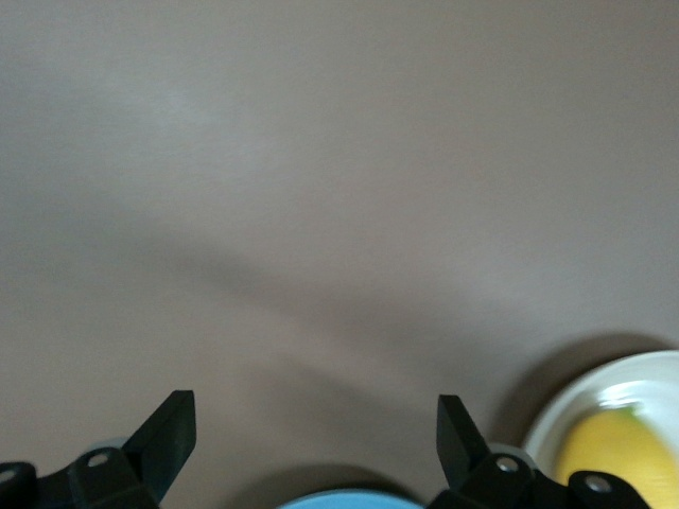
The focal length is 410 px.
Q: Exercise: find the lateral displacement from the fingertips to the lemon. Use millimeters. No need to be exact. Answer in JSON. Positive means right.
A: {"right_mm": 185}
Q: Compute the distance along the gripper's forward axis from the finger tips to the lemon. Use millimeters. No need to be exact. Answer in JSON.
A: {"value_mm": 96}
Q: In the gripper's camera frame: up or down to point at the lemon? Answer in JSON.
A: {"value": "down"}
